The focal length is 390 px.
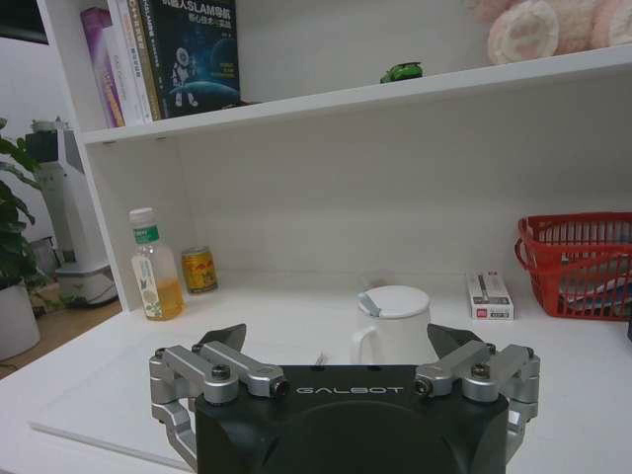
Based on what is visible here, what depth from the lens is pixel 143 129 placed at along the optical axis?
622mm

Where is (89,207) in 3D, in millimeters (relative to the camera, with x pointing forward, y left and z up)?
(2768, 1633, 242)

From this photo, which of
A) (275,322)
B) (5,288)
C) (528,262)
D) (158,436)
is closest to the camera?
(158,436)

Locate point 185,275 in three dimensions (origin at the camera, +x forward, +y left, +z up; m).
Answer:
(0.803, 0.273, -0.069)

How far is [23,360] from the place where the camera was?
7.189ft

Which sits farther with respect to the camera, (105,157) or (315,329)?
(105,157)

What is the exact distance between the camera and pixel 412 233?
756 millimetres

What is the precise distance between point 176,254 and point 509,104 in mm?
735

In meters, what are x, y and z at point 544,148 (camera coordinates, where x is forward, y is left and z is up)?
(0.636, -0.376, 0.154)

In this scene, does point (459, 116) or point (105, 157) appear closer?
point (459, 116)

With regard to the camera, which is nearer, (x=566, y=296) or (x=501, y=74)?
(x=501, y=74)

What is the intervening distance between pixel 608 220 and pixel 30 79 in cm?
494.6

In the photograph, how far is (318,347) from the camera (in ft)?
1.829

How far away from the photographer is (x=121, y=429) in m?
0.421

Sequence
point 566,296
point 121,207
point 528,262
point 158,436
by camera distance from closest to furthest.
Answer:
point 158,436
point 566,296
point 528,262
point 121,207

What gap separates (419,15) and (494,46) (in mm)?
251

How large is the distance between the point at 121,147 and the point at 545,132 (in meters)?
0.765

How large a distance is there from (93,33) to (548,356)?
0.868m

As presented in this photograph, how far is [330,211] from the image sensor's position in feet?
2.638

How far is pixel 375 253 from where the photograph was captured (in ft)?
2.609

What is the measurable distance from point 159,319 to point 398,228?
0.480 meters

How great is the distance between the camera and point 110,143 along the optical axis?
72.8 centimetres

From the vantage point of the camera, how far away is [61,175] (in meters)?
2.613
